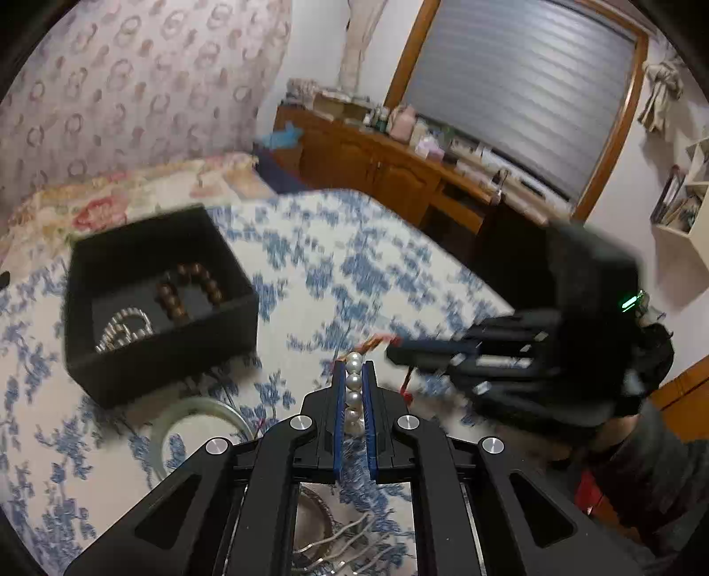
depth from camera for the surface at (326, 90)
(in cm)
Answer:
140.5
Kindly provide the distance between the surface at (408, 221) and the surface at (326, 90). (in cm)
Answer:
108.5
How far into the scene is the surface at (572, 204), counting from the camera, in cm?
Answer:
109.7
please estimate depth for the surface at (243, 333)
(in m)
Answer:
0.166
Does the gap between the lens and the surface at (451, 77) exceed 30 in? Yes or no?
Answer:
yes
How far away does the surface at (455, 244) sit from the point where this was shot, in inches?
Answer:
60.9
